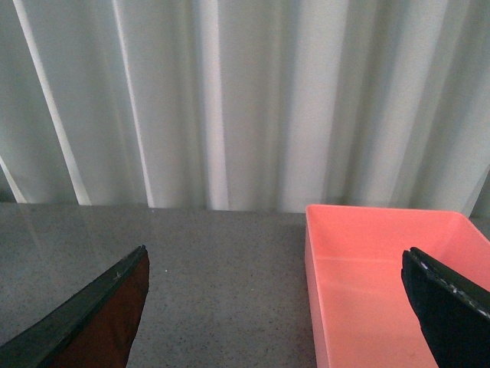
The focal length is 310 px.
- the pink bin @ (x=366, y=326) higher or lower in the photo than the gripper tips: lower
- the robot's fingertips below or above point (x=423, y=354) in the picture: above
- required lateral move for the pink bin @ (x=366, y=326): right
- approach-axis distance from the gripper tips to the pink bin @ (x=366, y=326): 19.2 cm
